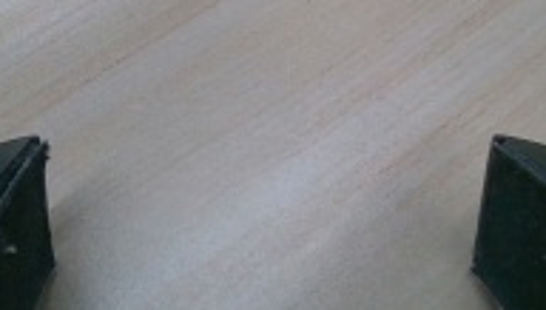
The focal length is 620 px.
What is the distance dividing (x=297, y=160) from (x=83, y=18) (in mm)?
54

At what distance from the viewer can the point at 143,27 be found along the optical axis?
12.5 centimetres

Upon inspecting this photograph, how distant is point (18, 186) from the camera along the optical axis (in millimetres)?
79

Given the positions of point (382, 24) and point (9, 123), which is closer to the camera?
point (9, 123)

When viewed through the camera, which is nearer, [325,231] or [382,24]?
[325,231]

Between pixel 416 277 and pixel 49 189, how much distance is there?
0.065 metres

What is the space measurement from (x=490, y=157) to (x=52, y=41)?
3.35 inches

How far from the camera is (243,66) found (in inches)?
4.86

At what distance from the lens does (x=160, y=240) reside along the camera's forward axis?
10.5 centimetres

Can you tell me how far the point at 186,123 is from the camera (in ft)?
0.382

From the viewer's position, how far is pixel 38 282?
0.297 ft

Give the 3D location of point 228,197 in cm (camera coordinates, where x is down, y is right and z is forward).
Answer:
(0.8, -0.8, 11.0)

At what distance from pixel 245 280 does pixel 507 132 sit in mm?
59

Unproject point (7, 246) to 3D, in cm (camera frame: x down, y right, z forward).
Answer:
(1.2, -3.4, 7.5)

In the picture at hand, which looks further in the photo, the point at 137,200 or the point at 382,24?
the point at 382,24

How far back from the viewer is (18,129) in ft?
0.367

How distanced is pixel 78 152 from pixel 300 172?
0.041 metres

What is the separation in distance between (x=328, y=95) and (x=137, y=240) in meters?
0.046

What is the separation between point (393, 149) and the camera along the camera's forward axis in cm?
11.9

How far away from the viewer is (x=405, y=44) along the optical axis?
130mm

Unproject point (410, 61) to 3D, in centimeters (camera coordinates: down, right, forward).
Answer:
(-1.9, 2.8, 12.9)
